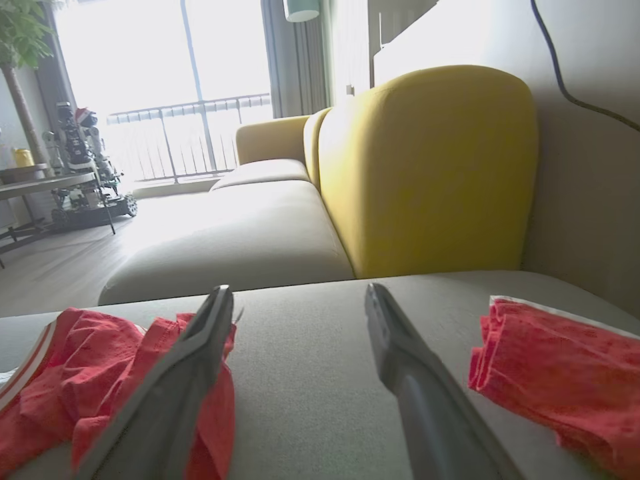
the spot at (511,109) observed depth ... 58.2 cm
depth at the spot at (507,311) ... 31.5 cm
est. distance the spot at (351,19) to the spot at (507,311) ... 232.5 cm
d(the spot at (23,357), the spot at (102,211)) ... 284.0 cm
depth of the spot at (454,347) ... 34.2 cm
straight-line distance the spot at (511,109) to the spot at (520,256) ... 27.1 cm
